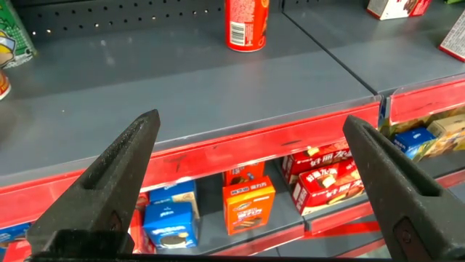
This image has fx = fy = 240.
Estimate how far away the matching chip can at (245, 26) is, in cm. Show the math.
Physical size ~ 5.9 cm
Endpoints: (226, 26), (266, 26)
Apparent size = 266 - 226 = 40 px
Distance from the camera = focal length * physical size / apparent size = 240 * 5.9 / 40 = 35.4 cm
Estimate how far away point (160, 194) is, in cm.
52.8
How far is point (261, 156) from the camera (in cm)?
28.6
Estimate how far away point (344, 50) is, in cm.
38.6
